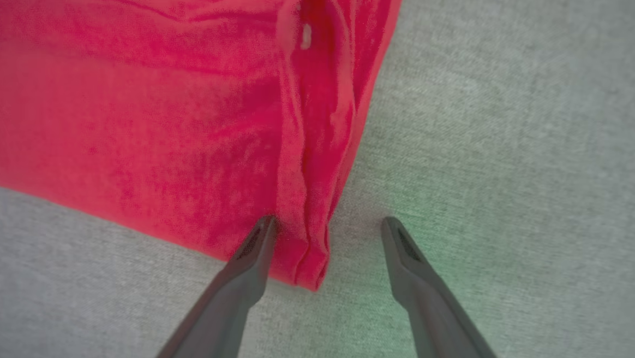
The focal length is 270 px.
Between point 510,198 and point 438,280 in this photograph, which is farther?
point 510,198

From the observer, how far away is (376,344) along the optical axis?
0.377ft

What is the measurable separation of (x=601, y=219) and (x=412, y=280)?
0.099 m

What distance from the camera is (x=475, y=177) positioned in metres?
0.104

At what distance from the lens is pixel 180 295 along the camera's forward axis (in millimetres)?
111

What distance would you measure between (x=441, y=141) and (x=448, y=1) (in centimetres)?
5.2

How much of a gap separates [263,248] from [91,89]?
8.3 centimetres

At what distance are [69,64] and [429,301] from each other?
0.460ft

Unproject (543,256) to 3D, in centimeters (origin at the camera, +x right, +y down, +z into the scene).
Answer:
(9.4, 3.2, 10.9)

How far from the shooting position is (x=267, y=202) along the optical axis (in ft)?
0.326

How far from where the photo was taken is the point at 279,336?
0.114 metres

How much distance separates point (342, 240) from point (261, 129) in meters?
0.052

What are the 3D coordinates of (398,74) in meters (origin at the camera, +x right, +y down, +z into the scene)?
(0.030, -0.039, 0.098)

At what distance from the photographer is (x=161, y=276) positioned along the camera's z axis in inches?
4.32

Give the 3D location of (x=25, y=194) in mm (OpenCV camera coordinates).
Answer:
(-115, 6, 104)

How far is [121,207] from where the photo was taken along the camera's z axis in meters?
0.103

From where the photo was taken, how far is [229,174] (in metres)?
0.098

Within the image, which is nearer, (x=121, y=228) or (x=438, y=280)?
(x=438, y=280)

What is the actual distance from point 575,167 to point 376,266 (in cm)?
9.1

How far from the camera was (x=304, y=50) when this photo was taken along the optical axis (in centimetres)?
8.9
